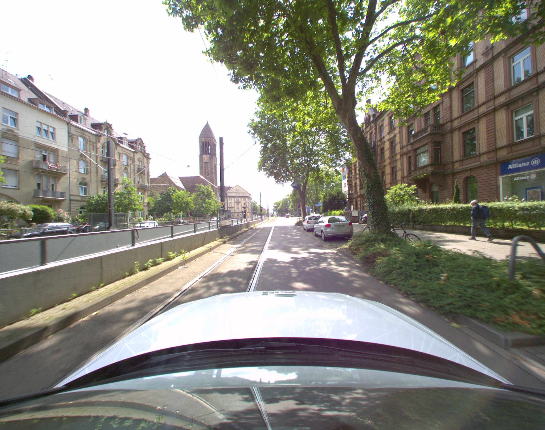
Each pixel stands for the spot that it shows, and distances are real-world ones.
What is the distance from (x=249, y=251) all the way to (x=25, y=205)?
33599 millimetres

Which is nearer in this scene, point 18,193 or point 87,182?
point 18,193

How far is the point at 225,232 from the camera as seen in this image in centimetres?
1408

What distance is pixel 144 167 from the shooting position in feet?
47.1

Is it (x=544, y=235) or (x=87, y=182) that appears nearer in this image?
(x=544, y=235)

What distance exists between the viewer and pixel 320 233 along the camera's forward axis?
1240 centimetres

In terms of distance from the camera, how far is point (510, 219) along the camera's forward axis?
8.98 m

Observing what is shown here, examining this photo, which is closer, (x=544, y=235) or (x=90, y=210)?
(x=544, y=235)

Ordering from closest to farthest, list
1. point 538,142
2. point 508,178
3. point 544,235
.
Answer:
point 544,235 < point 538,142 < point 508,178

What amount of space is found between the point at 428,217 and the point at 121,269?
53.0 ft

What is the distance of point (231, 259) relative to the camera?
7200 mm

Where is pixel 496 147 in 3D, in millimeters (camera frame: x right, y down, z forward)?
(15842, -4705, 14666)

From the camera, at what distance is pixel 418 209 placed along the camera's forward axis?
1429 cm

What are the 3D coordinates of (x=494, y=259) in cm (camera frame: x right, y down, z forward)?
(409, 85, 383)

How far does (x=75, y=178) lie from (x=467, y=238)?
45.4 m

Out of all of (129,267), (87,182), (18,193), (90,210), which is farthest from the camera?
(87,182)

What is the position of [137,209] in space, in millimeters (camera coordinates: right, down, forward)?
(-19337, -603, 28448)

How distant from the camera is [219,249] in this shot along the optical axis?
381 inches

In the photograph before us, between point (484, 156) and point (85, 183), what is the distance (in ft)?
163

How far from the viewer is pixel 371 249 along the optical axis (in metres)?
5.98

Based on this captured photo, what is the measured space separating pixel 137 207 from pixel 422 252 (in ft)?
110

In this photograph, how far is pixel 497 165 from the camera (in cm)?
1473

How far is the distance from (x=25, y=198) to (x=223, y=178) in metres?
28.8
